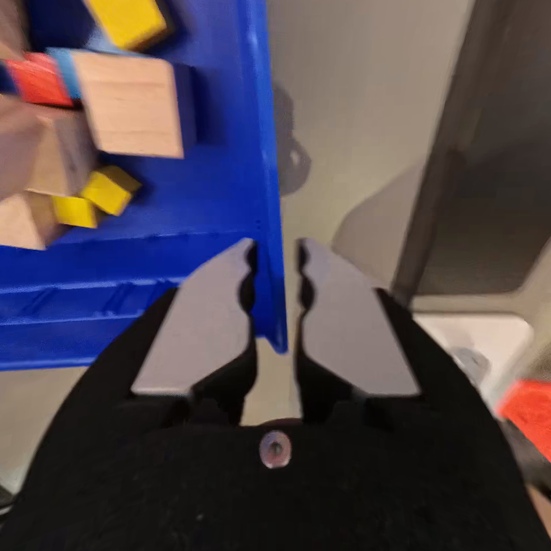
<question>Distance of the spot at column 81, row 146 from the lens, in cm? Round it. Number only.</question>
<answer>15</answer>
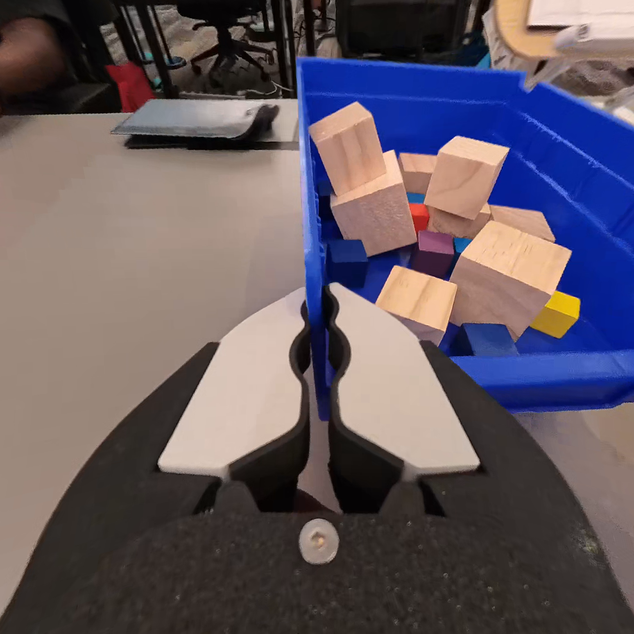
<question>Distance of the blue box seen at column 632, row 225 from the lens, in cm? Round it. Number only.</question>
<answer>20</answer>
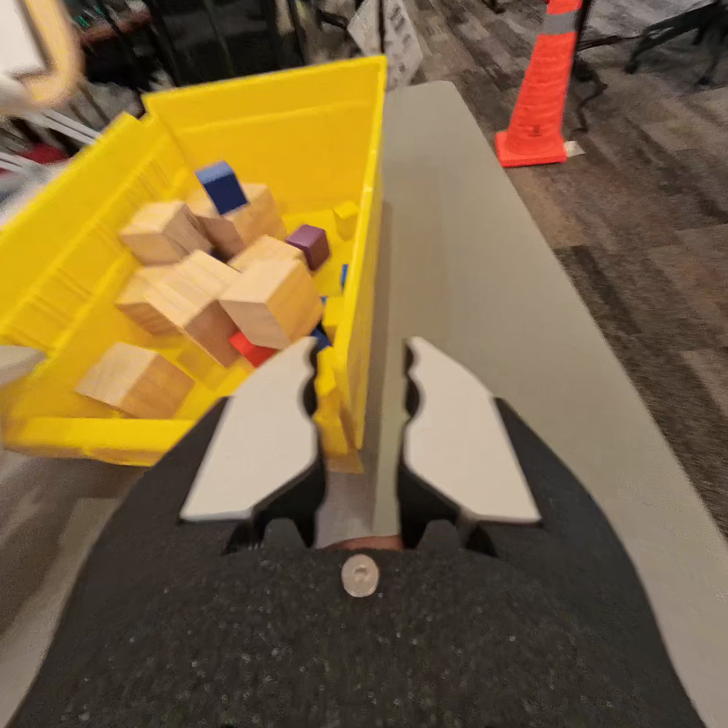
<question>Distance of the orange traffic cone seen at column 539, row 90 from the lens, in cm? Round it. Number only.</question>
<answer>129</answer>
